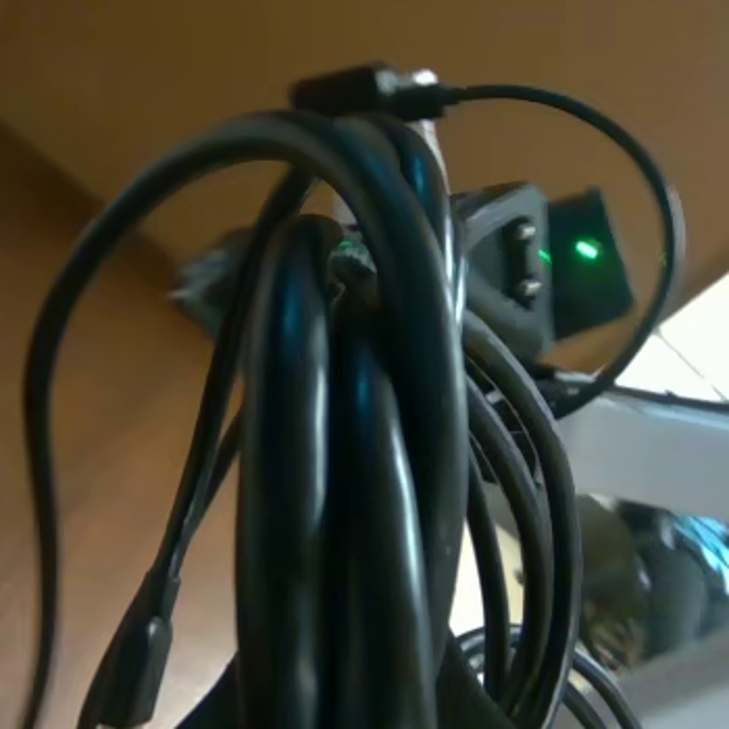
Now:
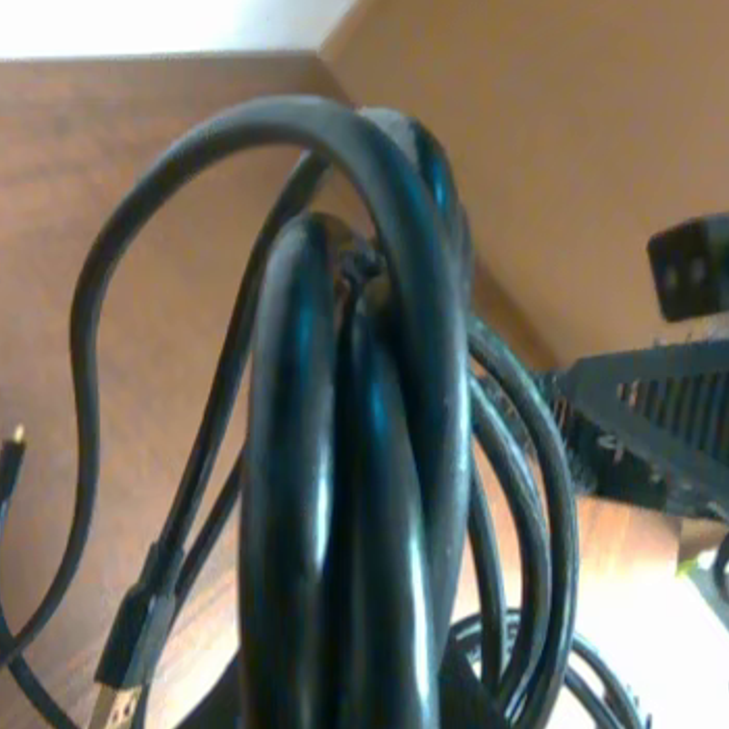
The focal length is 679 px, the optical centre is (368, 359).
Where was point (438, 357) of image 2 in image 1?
moved
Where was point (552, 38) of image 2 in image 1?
[194, 36]
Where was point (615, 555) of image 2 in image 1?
hidden
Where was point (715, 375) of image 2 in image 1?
hidden
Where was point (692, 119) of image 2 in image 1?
hidden
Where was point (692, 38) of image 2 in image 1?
[322, 26]
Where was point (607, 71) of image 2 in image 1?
[254, 64]
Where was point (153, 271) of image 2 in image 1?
out of view
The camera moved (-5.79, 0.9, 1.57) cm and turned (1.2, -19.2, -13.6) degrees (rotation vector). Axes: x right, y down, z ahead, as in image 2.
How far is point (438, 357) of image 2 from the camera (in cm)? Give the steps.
Same point in image 1: it moved, so can't triangulate
Estimated depth ≈ 6.8 cm
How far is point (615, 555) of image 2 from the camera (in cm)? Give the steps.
Same point in image 1: hidden, so can't triangulate
Estimated depth ≈ 74.3 cm
